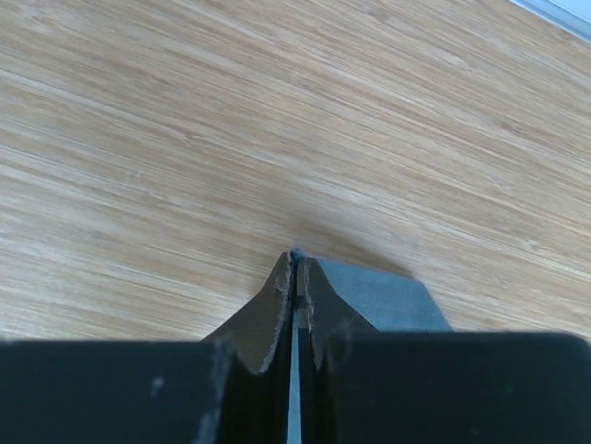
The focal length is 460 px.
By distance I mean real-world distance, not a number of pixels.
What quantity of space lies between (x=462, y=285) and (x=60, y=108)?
0.649 ft

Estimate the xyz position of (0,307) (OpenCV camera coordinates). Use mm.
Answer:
(-120, 35, 190)

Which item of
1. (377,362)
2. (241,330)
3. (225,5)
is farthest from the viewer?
(225,5)

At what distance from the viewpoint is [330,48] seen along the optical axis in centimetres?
19.5

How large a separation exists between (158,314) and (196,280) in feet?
0.072

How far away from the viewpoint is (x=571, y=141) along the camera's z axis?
226mm

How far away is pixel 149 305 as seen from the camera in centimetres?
20.1

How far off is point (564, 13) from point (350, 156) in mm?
137

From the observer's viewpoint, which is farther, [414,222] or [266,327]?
[414,222]

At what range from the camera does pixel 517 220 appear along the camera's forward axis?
0.748ft

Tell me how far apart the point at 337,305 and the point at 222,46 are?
130 millimetres

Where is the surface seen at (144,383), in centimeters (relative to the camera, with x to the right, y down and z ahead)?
(-1.0, 1.1, 3.2)

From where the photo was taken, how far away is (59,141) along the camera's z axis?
182mm

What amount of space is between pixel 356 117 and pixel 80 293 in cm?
14.0

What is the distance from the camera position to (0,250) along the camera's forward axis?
18.6 cm

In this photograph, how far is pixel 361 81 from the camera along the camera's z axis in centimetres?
20.0

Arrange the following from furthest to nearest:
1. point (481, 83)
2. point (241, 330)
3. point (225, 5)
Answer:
point (481, 83)
point (225, 5)
point (241, 330)

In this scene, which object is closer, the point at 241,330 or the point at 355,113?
the point at 241,330

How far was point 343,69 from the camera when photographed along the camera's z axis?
0.650 ft

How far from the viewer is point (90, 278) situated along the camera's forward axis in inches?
7.65

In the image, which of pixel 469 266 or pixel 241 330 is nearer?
pixel 241 330

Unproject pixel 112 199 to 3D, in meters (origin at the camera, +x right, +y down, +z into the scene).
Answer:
(-0.075, -0.009, 0.190)

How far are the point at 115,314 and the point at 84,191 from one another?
0.054m
